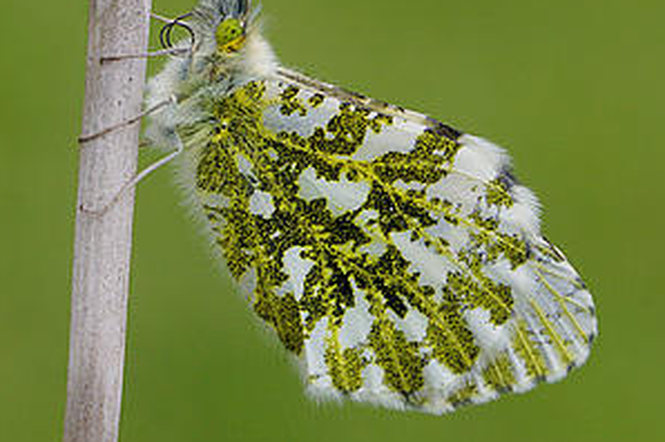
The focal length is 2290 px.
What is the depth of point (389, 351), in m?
0.155
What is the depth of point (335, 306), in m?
0.156
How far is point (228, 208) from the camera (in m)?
0.159
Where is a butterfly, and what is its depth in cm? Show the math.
Location: (360, 222)
Opposite edges: (164, 39), (538, 382)
Span in pixels = sqrt((538 - 164)^2 + (382 - 39)^2) = 507 px
Physical span ≈ 3.5 cm
Distance from the camera = focal length * physical span / span in pixels = 2290 * 3.5 / 507 = 15.8 cm
